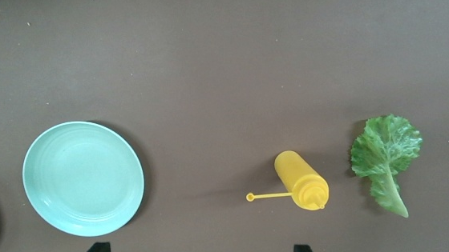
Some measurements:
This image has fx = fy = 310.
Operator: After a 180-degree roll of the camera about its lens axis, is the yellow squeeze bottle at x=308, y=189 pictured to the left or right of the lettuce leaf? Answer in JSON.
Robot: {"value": "right"}
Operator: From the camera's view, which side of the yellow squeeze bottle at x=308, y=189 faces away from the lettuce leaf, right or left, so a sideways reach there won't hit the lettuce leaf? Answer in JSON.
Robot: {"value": "left"}
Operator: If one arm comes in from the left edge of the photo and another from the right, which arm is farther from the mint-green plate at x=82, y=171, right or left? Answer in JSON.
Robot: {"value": "right"}
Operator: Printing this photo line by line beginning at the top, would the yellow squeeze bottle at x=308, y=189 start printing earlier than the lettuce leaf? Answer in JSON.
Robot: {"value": "no"}
